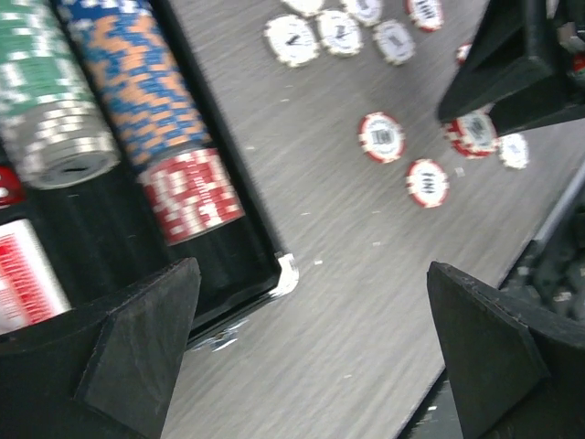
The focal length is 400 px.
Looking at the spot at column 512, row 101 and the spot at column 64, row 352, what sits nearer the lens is the spot at column 64, row 352.
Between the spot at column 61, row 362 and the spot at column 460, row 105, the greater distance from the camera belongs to the spot at column 460, row 105.
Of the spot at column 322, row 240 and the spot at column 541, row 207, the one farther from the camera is the spot at column 541, row 207.
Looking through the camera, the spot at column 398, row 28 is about 32.4 centimeters away.
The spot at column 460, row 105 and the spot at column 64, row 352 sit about 24.8 centimeters from each other.
